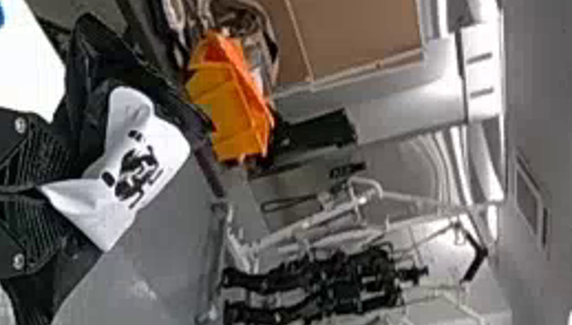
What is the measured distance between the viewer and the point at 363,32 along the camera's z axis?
12.169 feet

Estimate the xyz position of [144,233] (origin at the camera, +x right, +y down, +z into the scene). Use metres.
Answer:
(-0.774, 0.386, 2.534)

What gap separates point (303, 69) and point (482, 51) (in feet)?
5.569

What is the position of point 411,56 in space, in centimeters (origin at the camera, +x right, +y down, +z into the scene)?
(94.0, -80.2, 383.9)

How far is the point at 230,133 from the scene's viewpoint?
1.474 metres

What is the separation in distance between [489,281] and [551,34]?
358.6 centimetres

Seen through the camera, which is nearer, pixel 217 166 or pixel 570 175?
pixel 217 166

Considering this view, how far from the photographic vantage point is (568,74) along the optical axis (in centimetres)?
394.7

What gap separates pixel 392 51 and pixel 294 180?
1.877 metres

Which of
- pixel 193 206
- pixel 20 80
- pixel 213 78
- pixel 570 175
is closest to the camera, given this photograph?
pixel 20 80

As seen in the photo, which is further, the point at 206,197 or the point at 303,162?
the point at 303,162

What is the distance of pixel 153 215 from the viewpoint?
8.854 feet

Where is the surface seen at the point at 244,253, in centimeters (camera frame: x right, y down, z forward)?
(-33.2, 70.3, 367.6)

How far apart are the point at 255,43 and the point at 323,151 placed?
131.41 inches

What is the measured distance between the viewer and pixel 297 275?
313.7cm

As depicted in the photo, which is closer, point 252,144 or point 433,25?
point 252,144

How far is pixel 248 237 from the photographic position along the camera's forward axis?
4284 mm

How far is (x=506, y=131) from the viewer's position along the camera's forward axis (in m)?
5.339

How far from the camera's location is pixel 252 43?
6.170 ft

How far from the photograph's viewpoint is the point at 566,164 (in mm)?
4239

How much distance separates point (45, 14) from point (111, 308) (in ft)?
4.473

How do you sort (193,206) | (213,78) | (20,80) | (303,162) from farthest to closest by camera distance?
(303,162), (193,206), (213,78), (20,80)

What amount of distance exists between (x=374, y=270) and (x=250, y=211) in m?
1.803
